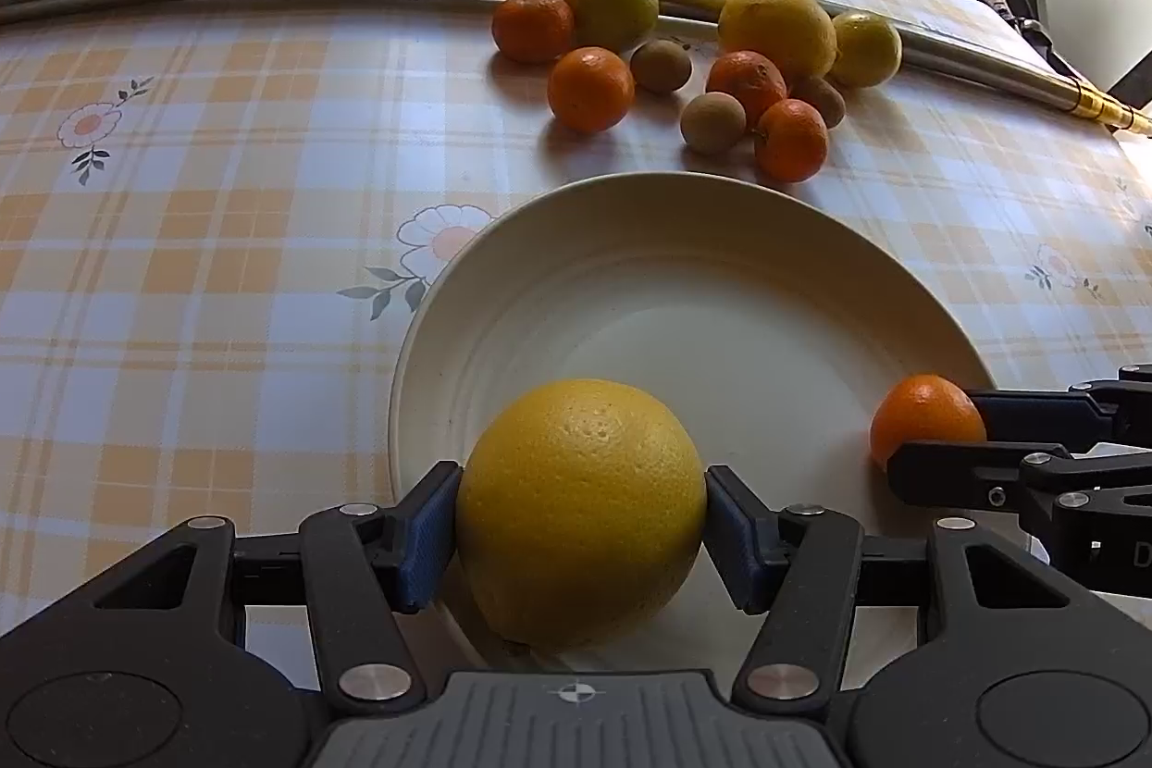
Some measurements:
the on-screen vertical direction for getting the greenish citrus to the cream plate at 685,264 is down
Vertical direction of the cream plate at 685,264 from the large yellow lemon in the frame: up
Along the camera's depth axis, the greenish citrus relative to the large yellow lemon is farther.
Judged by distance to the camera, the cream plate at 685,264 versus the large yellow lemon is farther.
